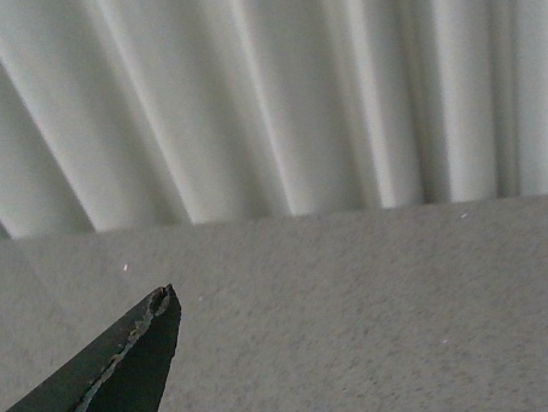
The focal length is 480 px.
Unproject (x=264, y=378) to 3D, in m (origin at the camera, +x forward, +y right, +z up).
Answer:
(0.404, -0.007, -0.143)

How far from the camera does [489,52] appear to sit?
45.8 centimetres

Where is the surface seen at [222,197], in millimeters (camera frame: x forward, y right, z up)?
(637, -66, 11)

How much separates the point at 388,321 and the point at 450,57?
0.264 m

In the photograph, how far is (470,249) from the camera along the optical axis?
0.465m

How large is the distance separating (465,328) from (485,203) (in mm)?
190

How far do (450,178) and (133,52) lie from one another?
0.381m

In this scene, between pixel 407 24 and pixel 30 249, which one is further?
pixel 30 249

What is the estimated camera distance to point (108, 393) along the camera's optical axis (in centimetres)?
7.6

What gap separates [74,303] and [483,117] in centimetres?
50.3

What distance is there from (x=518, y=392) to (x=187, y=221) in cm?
47.2

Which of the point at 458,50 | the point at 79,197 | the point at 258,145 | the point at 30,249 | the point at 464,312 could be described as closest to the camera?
the point at 464,312

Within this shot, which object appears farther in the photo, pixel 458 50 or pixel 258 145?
pixel 258 145

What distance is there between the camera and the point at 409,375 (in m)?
0.366

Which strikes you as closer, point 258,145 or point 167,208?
point 258,145

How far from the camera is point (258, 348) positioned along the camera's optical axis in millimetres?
435

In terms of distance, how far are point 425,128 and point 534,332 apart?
0.257 m

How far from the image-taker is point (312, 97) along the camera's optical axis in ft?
1.766

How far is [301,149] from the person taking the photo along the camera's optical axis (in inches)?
22.13

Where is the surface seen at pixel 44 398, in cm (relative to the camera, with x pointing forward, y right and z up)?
(7.1, -3.2, -2.7)

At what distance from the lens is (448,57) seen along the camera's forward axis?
1.509 ft

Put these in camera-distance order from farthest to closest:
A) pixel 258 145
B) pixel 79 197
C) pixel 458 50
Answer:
pixel 79 197 → pixel 258 145 → pixel 458 50

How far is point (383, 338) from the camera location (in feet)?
1.322
